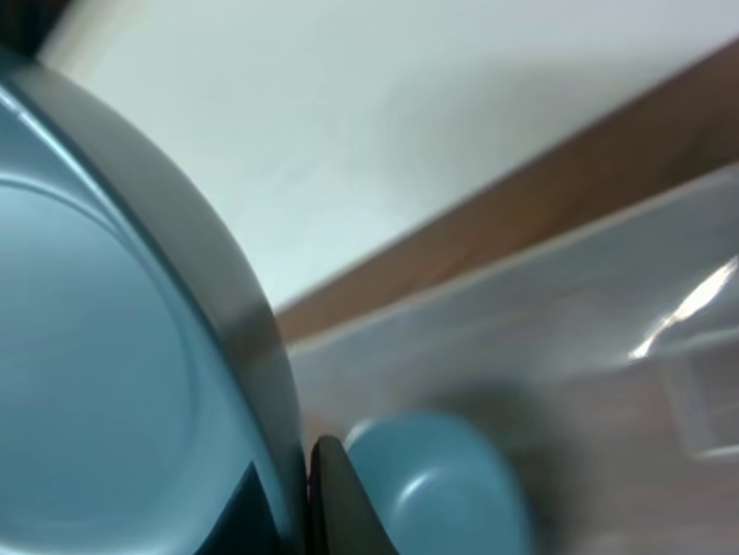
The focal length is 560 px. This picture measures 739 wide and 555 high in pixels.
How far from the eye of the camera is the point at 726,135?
17.07 inches

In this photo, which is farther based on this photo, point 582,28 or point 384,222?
point 384,222

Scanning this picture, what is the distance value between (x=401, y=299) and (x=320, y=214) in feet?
0.394

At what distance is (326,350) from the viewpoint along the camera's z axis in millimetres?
390

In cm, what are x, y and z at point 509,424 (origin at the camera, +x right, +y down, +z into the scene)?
(10.4, 11.1, 43.4)

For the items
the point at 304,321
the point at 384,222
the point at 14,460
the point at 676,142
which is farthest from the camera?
the point at 304,321

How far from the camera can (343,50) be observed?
42.2cm

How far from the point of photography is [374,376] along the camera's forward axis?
1.360ft

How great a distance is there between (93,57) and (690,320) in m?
0.459

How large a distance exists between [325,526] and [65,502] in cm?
9.8

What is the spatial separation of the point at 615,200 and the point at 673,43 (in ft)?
0.396

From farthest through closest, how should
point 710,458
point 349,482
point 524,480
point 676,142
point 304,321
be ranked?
point 304,321, point 676,142, point 524,480, point 710,458, point 349,482

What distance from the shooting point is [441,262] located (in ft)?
1.845

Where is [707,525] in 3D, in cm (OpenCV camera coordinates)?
(18.6, 13.8, 33.2)

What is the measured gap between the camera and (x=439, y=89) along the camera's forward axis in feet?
1.490

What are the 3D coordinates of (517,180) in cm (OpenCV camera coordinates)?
(13.8, -9.2, 54.7)

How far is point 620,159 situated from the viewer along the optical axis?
48.2 cm

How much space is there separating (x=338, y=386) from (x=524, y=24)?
30.0 centimetres

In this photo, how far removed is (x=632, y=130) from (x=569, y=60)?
8.8cm

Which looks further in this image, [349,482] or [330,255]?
[330,255]

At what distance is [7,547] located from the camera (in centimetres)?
13.0

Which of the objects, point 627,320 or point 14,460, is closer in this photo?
point 14,460

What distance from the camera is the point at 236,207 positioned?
0.536 m
